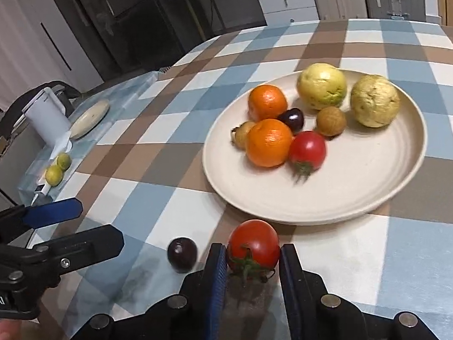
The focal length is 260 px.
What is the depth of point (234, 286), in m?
0.172
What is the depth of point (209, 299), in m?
0.081
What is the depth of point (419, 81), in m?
0.248
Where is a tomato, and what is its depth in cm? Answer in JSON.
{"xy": [308, 147], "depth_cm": 19.3}
